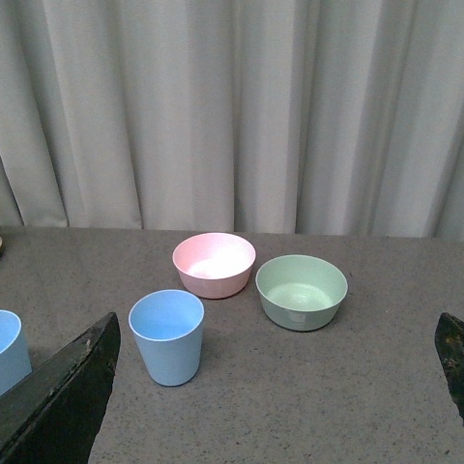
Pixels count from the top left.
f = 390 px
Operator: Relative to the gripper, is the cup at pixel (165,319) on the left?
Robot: yes
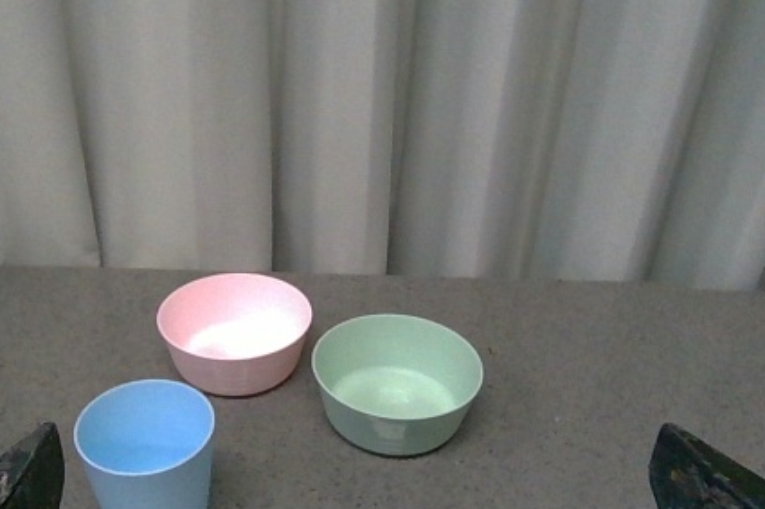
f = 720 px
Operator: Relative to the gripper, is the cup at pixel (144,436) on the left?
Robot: yes
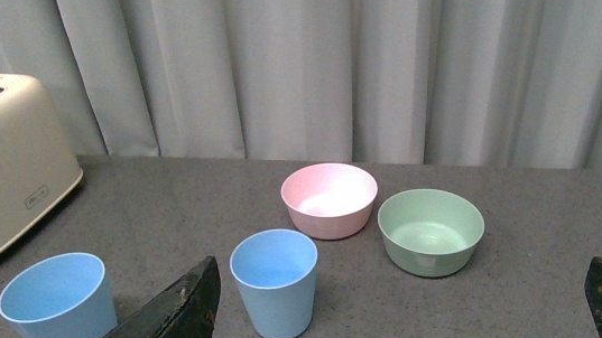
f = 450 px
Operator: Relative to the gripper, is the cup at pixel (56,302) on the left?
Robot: yes
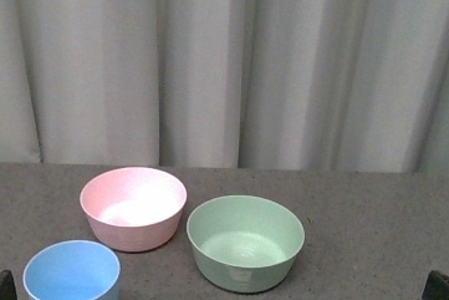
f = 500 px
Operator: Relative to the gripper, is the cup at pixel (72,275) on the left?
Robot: yes
